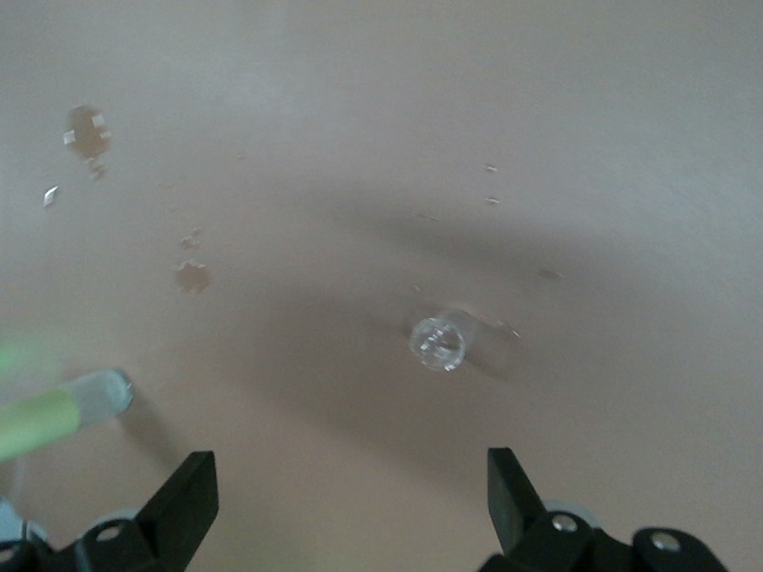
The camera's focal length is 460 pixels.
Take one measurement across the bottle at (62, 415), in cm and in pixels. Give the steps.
Actual size: about 6.9 cm
Endpoints: (52, 388), (70, 434)
Apparent size = sqrt((70 - 52)^2 + (434 - 388)^2) = 49 px
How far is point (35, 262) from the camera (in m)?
0.765
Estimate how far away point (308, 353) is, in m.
0.564
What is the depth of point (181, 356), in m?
0.656
